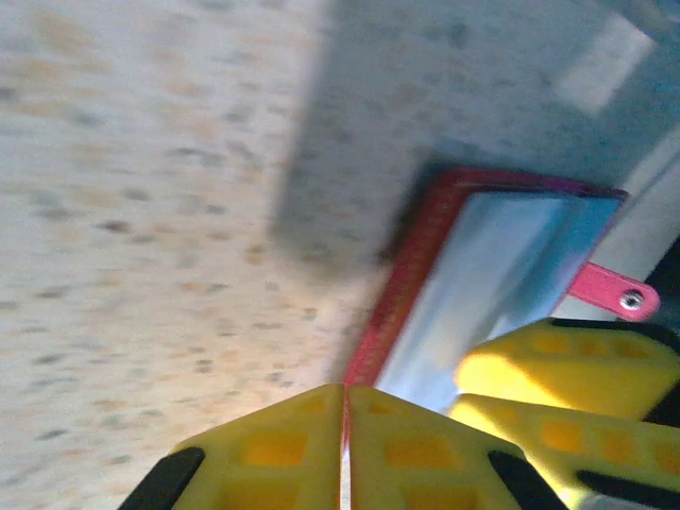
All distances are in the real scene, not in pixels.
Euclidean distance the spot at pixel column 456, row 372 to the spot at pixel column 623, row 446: 57mm
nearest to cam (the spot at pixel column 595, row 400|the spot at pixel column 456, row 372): The spot at pixel column 595, row 400
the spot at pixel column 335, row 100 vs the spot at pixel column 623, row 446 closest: The spot at pixel column 335, row 100
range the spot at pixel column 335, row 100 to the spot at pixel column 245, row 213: 22mm
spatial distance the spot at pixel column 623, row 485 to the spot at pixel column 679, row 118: 192mm
